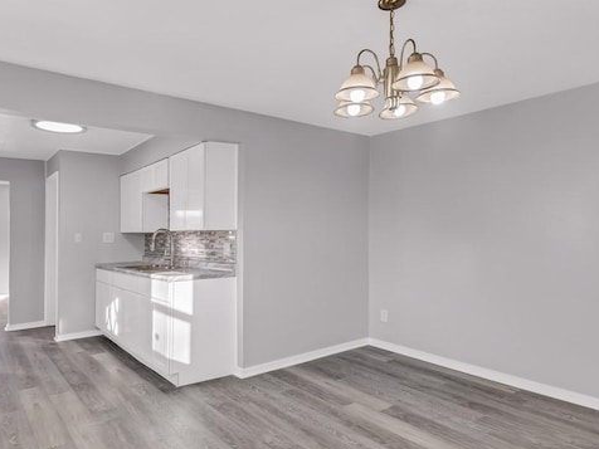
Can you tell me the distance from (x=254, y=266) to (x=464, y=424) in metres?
2.08

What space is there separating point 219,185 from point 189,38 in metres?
1.61

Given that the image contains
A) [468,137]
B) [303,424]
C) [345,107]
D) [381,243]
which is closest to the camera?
[345,107]

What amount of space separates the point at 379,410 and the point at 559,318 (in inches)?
64.9

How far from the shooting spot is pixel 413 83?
6.15 ft

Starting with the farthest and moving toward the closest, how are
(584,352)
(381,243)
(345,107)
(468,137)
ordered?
(381,243) > (468,137) > (584,352) > (345,107)

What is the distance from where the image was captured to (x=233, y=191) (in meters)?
3.89

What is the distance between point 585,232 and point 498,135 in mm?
1073

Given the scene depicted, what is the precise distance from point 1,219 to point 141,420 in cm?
740

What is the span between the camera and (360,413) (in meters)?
3.03

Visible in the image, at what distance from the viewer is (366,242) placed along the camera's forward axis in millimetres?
4911

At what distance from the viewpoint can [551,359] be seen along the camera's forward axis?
3479mm

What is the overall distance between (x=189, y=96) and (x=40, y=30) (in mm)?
1262

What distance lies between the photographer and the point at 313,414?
298cm

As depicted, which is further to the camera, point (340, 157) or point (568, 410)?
point (340, 157)

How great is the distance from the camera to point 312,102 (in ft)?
12.0

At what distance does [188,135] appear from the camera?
351cm

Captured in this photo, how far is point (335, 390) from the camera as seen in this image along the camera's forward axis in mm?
3451

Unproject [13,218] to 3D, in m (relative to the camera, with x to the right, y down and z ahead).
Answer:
(-3.94, -0.09, 5.43)

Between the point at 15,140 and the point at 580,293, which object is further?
the point at 15,140

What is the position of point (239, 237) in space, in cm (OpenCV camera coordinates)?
(-56, 12, 382)

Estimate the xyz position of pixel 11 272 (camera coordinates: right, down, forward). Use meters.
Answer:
(-3.91, 0.65, 5.33)

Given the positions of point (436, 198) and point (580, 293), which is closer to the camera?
point (580, 293)
